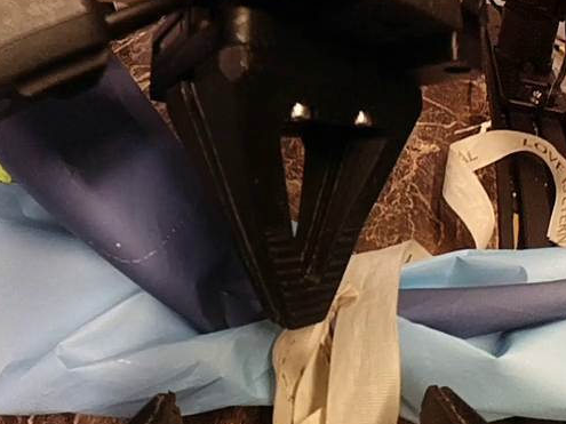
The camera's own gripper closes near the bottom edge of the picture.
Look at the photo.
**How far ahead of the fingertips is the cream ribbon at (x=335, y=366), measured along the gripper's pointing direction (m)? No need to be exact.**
0.03

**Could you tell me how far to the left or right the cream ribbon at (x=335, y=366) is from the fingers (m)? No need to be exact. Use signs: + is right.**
0.01

